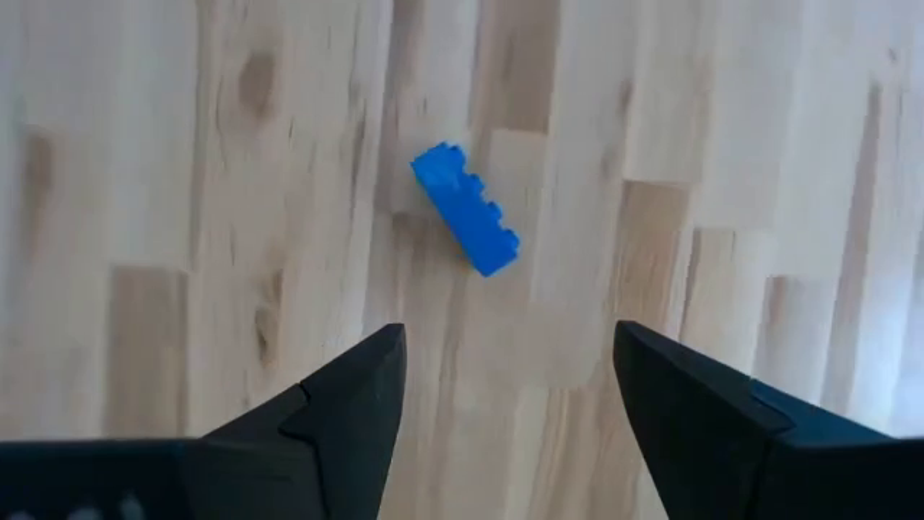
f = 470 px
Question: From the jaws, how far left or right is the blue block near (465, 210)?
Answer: 0.5 inches to the left.

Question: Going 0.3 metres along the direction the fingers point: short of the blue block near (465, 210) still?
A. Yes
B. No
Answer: B

